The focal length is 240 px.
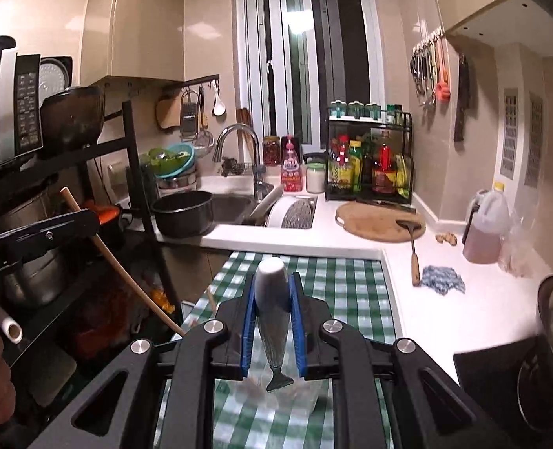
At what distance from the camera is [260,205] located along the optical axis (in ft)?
3.151

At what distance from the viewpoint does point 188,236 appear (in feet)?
2.566

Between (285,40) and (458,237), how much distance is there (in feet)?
4.094

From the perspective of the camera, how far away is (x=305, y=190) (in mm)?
1199

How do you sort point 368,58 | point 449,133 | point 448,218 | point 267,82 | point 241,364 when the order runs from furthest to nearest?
point 267,82 > point 368,58 > point 448,218 > point 449,133 > point 241,364

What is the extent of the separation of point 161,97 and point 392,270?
1469mm

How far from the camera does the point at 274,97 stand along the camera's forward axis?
3.914 feet

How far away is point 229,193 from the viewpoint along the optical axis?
50.12 inches

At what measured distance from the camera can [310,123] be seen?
1196mm

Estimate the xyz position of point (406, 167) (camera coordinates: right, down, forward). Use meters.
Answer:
(0.570, -0.248, 0.931)

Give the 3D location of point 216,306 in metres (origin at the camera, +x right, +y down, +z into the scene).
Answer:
(-0.149, 0.205, 0.561)

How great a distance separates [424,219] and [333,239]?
0.395 meters

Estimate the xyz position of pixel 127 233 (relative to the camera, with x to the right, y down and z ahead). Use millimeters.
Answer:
(-600, 36, 841)

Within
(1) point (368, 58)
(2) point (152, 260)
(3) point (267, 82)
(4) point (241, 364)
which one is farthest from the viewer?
(3) point (267, 82)

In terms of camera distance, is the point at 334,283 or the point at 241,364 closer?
the point at 241,364

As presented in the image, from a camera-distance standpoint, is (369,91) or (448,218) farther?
(369,91)

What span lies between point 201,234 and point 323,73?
3.271 ft

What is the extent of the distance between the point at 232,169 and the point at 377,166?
66.6 centimetres

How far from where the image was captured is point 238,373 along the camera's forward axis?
0.215 feet

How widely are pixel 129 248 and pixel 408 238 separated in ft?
3.126

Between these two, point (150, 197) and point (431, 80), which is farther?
point (150, 197)

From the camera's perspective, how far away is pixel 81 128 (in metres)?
0.491

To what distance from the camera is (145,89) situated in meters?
1.059
